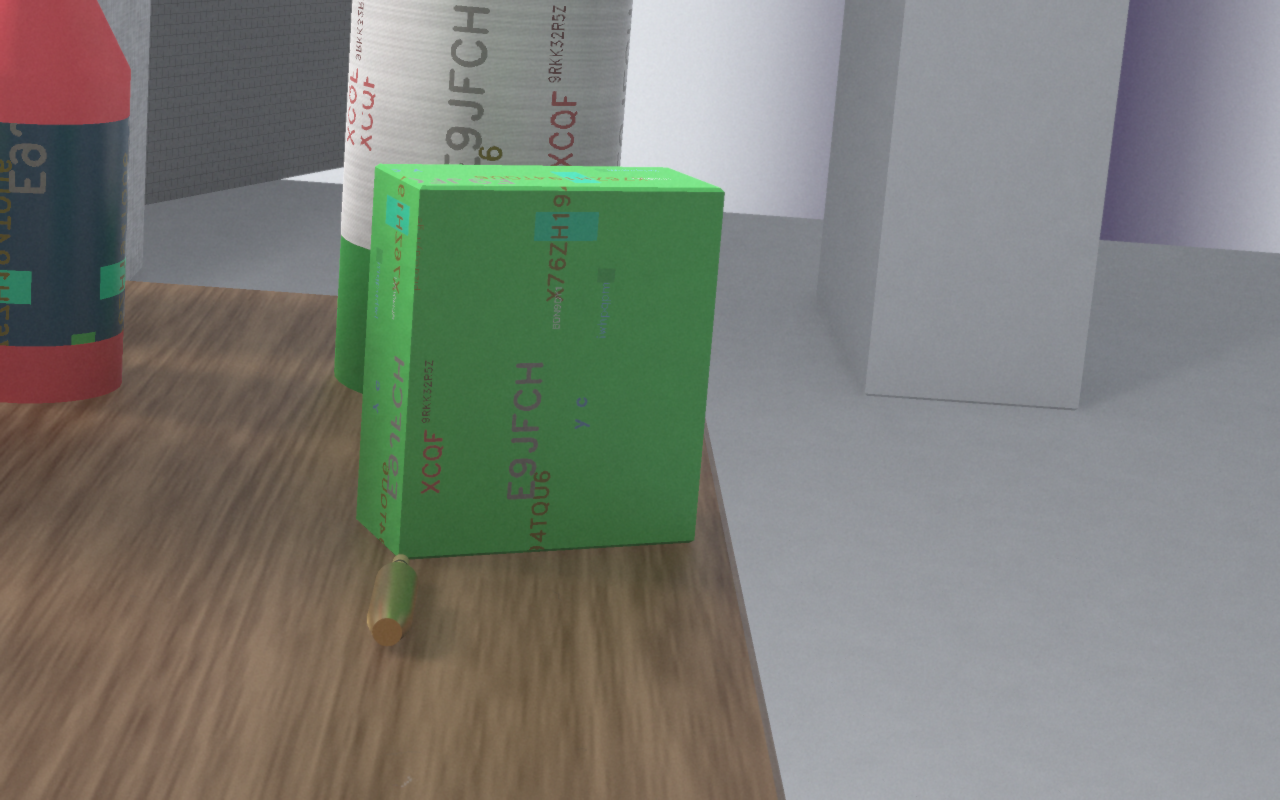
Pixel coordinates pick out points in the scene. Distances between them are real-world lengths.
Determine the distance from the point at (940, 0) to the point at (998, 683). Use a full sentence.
Going straight from the point at (940, 0) to the point at (998, 683) covers 51.2 in.
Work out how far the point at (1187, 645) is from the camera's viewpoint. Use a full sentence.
In this image, the depth of the point at (1187, 645) is roughly 98.5 in.
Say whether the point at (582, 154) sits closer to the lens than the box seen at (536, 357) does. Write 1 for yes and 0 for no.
0
